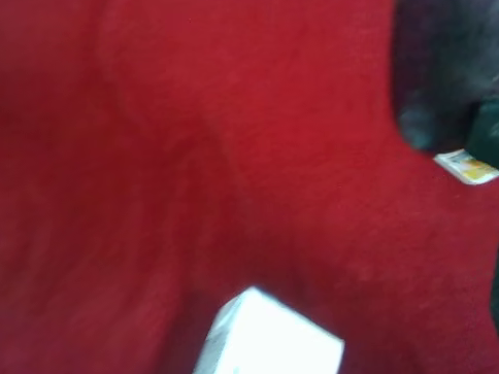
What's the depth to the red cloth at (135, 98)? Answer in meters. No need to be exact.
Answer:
Roughly 0.44 m.
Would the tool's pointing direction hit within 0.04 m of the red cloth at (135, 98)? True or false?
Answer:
False.
